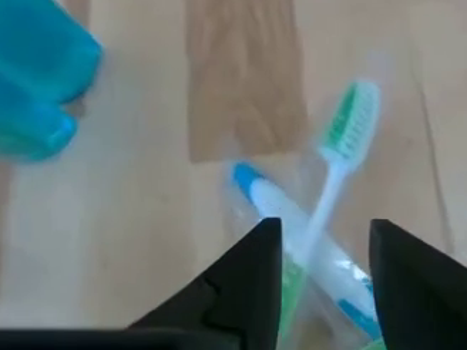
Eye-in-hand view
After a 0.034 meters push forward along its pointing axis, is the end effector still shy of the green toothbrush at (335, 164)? yes
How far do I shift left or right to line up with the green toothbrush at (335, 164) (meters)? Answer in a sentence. The sideways correction needed to align the end effector with the green toothbrush at (335, 164) is 0.008 meters to the right.
